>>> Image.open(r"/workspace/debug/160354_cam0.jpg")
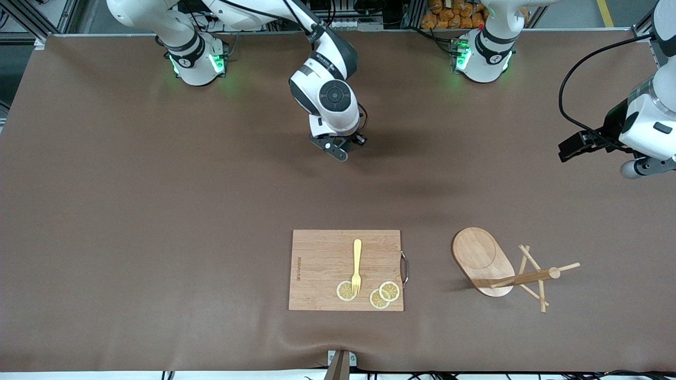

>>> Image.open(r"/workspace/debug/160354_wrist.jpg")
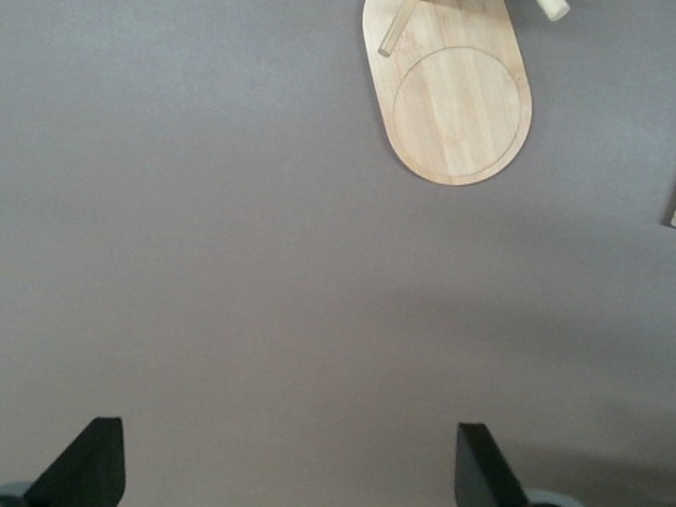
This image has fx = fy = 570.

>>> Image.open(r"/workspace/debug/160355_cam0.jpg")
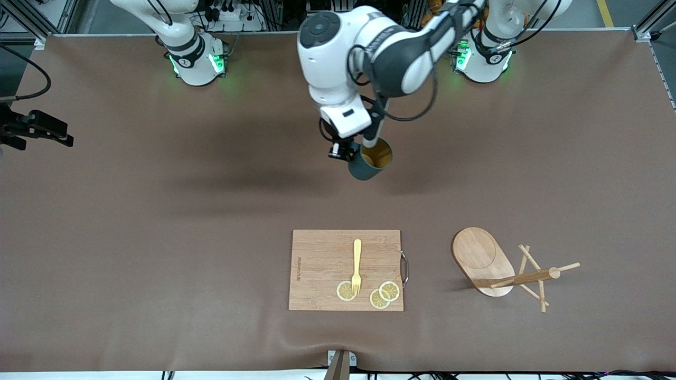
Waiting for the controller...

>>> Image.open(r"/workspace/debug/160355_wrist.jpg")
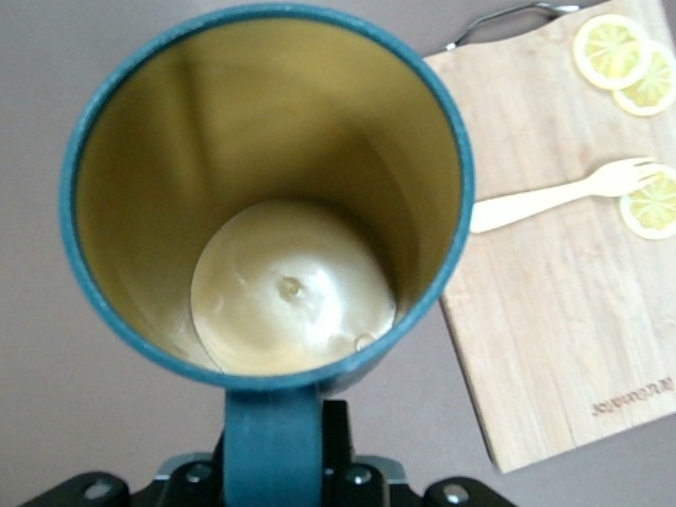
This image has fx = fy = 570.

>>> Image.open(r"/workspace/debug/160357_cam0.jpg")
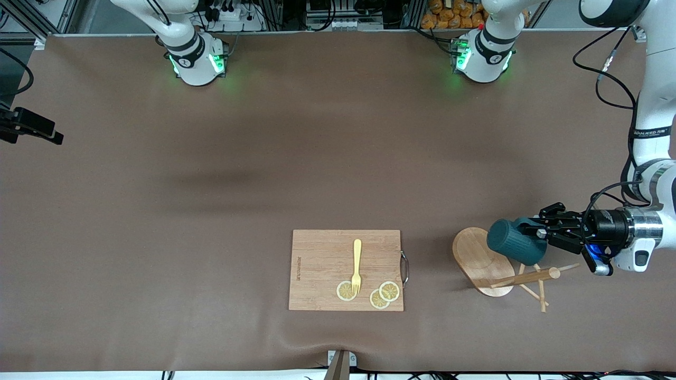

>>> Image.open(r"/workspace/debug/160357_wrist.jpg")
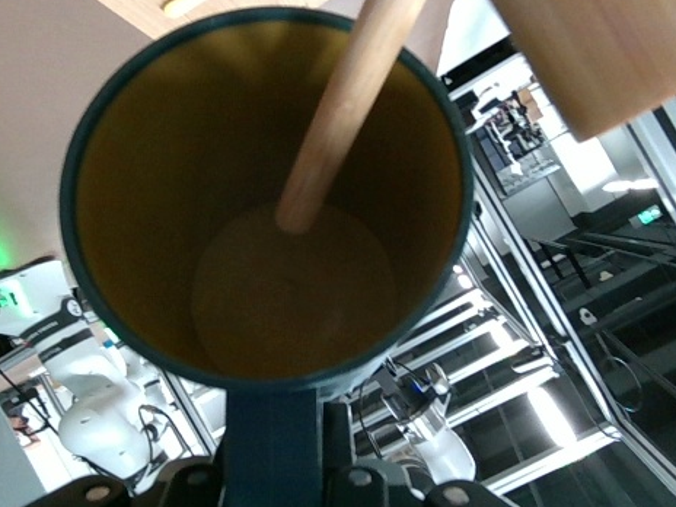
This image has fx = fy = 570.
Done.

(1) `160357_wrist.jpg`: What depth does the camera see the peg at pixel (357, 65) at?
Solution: roughly 10.5 cm
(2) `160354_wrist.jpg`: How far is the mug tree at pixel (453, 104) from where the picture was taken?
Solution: roughly 53.1 cm
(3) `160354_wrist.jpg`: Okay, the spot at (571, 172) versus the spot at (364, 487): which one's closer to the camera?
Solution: the spot at (571, 172)
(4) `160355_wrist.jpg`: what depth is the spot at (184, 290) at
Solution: roughly 18.5 cm
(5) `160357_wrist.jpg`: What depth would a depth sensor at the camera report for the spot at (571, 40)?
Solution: roughly 7.2 cm
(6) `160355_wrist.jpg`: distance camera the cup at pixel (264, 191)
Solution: roughly 18.9 cm
